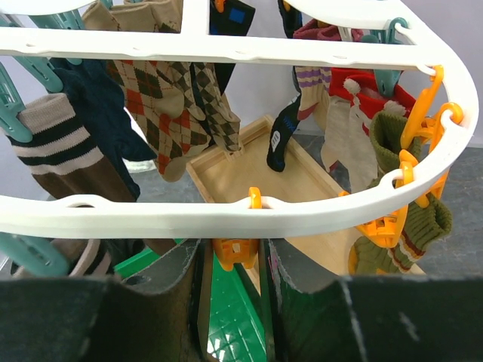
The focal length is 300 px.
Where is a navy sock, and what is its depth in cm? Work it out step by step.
Position in the image: (285, 124)
Opposite edges: (271, 168), (293, 102)
Size in the image = sqrt((293 - 271)^2 + (168 - 102)^2) = 70 px
Physical size ≈ 15.2 cm
Depth = focal length * physical size / size in the image = 300 * 15.2 / 70 = 65.1 cm
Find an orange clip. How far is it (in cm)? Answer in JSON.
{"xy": [230, 250], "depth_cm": 12.6}
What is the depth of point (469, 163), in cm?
59.0
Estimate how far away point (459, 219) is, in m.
0.534
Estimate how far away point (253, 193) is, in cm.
11.2
